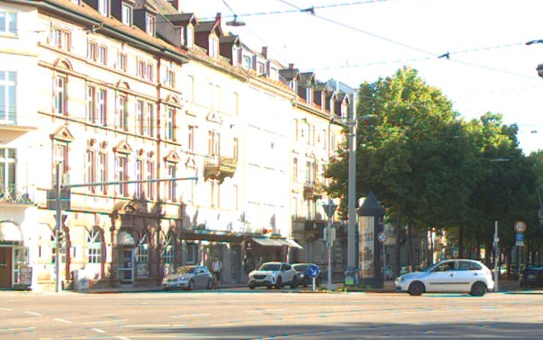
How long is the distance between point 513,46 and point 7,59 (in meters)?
41.3

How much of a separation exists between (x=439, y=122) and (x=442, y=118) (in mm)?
393

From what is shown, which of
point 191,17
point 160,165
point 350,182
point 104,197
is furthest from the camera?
point 191,17

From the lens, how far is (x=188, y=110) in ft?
258

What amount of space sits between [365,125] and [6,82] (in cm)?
2202

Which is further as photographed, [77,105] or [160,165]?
[160,165]

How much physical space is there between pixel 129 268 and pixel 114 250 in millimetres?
2275

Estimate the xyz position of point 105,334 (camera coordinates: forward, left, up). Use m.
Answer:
(20.85, 3.03, -2.86)

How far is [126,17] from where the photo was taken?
73933 millimetres

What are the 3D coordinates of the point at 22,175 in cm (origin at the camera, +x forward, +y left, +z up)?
(5964, 1283, -35)

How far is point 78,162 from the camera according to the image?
6446 centimetres

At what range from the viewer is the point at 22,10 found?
198 feet

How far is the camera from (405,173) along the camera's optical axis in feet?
230

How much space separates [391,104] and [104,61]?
56.3ft

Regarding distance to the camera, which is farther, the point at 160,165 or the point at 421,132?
the point at 160,165

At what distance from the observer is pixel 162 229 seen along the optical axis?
74.1 metres

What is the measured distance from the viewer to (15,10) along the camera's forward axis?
6007cm

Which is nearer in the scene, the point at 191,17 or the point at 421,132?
the point at 421,132

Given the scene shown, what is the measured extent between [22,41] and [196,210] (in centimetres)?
2221

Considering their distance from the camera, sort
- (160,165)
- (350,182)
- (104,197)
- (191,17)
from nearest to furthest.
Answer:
(350,182) < (104,197) < (160,165) < (191,17)

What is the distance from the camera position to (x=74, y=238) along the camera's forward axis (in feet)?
209

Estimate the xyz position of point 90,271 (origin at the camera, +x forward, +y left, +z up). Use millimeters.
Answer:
(64261, 10142, -5474)

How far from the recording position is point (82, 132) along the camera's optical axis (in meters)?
64.9
